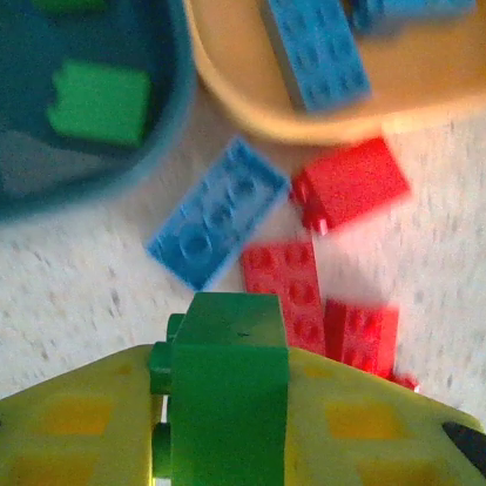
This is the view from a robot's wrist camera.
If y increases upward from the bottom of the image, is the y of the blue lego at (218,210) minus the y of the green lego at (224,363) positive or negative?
positive
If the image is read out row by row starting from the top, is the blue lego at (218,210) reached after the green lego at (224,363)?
no
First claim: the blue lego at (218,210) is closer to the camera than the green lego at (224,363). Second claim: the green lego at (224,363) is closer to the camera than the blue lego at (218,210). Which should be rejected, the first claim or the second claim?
the first claim
